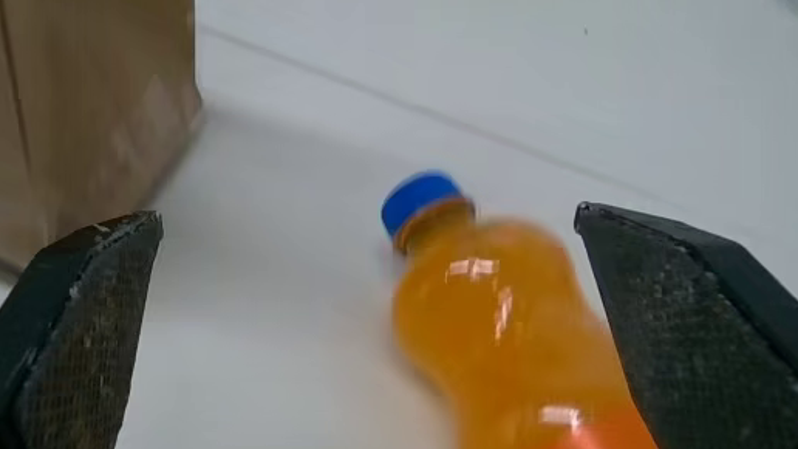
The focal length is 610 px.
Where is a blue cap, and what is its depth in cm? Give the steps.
Pixel: (430, 188)
Endpoints: (382, 218), (451, 181)
Span in pixels = √((451 - 382)² + (218 - 181)²) = 78 px
Actual span ≈ 2.7 cm
Depth = focal length · actual span / span in pixels = 610 · 2.7 / 78 = 21.1 cm
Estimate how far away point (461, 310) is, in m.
0.175
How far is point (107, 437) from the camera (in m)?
0.077
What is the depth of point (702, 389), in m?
0.071
